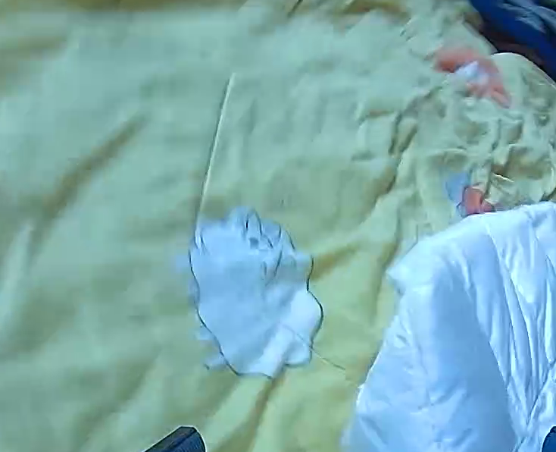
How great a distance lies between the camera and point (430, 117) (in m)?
0.396

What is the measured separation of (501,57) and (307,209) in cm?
39.7

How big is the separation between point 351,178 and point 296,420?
138 mm

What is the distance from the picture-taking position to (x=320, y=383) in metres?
0.220

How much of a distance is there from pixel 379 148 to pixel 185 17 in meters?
0.135

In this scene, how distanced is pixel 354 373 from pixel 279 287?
0.156 ft

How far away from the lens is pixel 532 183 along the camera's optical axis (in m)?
0.474

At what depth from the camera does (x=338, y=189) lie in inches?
11.28

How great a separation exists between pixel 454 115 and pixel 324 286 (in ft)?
0.789

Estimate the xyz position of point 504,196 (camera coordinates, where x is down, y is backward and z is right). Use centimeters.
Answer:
(-2.6, -42.3, 17.6)

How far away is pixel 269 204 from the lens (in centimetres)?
25.2

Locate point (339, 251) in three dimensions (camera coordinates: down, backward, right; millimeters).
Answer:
(12, -265, 29)

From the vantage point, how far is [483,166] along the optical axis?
0.419 meters

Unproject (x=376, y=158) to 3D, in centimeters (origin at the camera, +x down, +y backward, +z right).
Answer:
(-3.9, -32.3, 5.6)

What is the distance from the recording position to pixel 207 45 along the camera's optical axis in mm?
287

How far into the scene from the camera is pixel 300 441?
20.2 centimetres

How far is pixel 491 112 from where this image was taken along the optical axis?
48.0 centimetres
